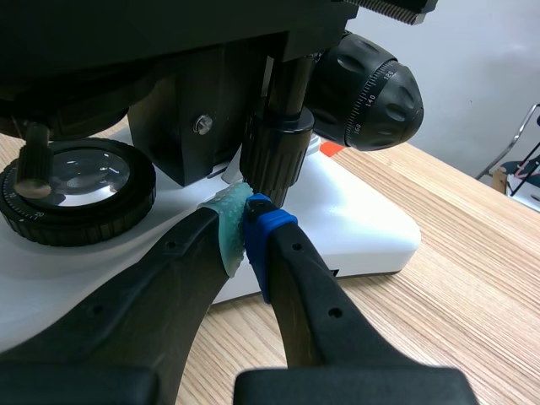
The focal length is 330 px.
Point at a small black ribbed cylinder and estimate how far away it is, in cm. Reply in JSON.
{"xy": [278, 155], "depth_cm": 13.2}
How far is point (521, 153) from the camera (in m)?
0.996
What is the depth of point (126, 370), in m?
0.046
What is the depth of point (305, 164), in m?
0.232
